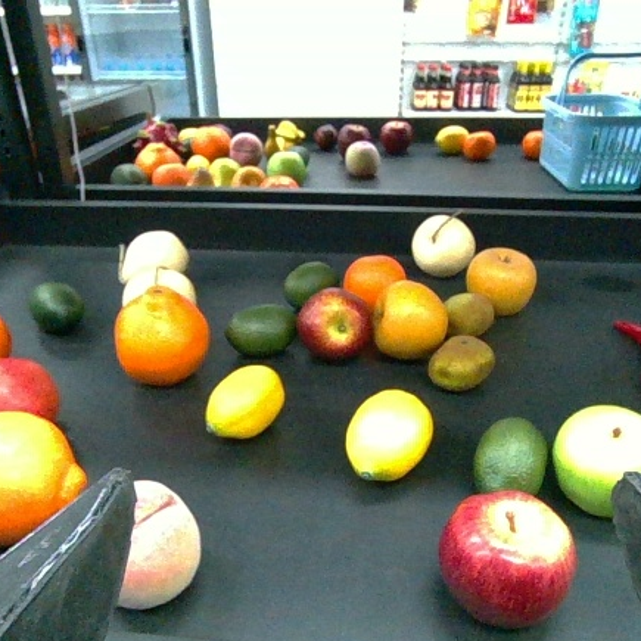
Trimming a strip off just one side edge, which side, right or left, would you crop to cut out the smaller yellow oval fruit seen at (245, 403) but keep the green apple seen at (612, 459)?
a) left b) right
a
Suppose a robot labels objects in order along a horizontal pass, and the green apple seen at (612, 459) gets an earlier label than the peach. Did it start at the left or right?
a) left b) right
b
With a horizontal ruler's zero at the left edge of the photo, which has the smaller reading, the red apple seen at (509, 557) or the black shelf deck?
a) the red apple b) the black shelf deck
b
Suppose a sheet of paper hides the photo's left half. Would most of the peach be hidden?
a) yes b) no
a
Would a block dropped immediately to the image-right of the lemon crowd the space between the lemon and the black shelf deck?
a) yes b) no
b
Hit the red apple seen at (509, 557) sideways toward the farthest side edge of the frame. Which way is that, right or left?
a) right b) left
b
